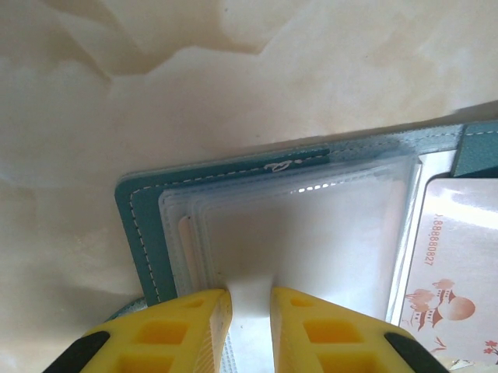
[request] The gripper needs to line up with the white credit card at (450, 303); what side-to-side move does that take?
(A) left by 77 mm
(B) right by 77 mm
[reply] B
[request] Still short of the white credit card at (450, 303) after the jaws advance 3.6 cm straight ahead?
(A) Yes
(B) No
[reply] B
